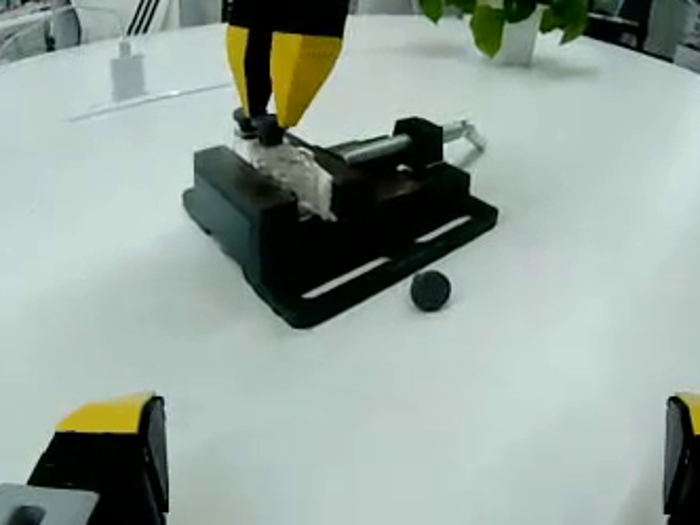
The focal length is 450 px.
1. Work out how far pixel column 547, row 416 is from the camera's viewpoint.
Its depth is about 15.3 cm.
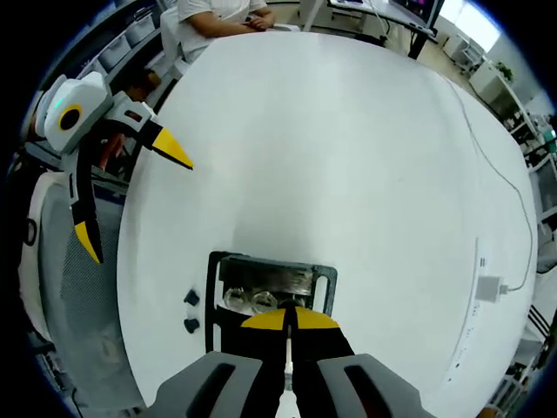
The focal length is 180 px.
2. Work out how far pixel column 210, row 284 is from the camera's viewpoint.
Its depth is about 17.8 cm.
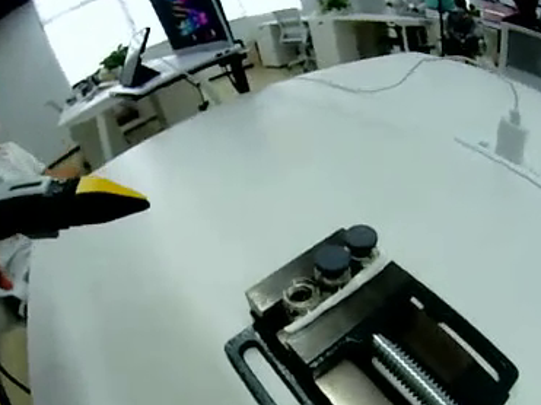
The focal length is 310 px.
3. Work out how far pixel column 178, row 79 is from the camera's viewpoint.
Its depth is about 63.4 cm.
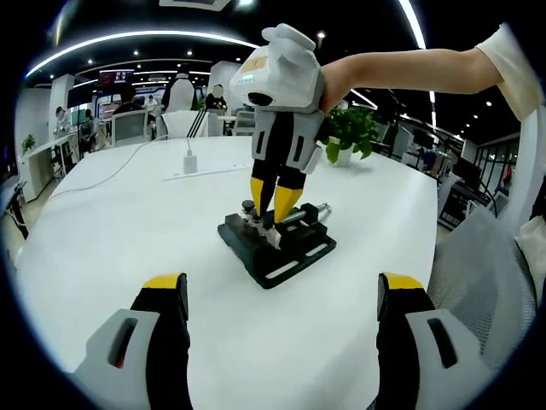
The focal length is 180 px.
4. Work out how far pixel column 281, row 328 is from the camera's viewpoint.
Its depth is about 15.3 cm.
